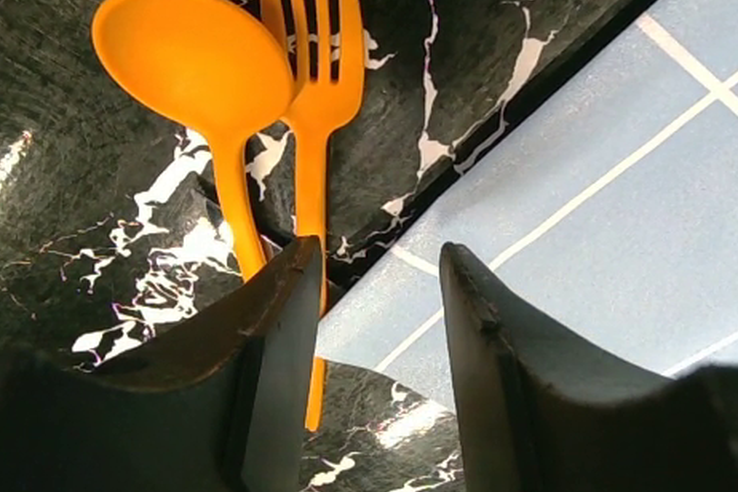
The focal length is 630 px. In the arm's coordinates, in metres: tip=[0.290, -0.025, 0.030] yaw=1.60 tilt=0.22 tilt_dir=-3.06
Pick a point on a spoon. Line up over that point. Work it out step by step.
Spoon: at (174, 43)
Spot straight below the gripper: (382, 200)
Gap right in the image ≈ -0.042 m
Gap up in the image ≈ 0.051 m
Image right, in the arm's axes = (cos(yaw), sin(yaw)) = (cos(1.60), sin(1.60)) = (-0.029, 1.000)
Image up, in the arm's axes = (-sin(yaw), cos(yaw)) = (-1.000, -0.029)
Move = gap right * image right + gap up * image up = -0.042 * (-0.029, 1.000) + 0.051 * (-1.000, -0.029) = (-0.050, -0.043) m
Goal = tip + move = (0.290, -0.025) + (-0.050, -0.043) = (0.240, -0.068) m
Distance to move = sqrt((-0.050)^2 + (-0.043)^2) = 0.066 m
Lined up already (within 0.02 m)? 0.066 >= 0.02, so no
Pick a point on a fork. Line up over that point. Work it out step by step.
Fork: at (328, 103)
Spot straight below the gripper: (382, 200)
Gap right in the image ≈ -0.012 m
Gap up in the image ≈ 0.031 m
Image right, in the arm's axes = (cos(yaw), sin(yaw)) = (cos(1.60), sin(1.60)) = (-0.029, 1.000)
Image up, in the arm's axes = (-sin(yaw), cos(yaw)) = (-1.000, -0.029)
Move = gap right * image right + gap up * image up = -0.012 * (-0.029, 1.000) + 0.031 * (-1.000, -0.029) = (-0.031, -0.013) m
Goal = tip + move = (0.290, -0.025) + (-0.031, -0.013) = (0.259, -0.038) m
Distance to move = sqrt((-0.031)^2 + (-0.013)^2) = 0.034 m
Lined up already (within 0.02 m)? 0.034 >= 0.02, so no
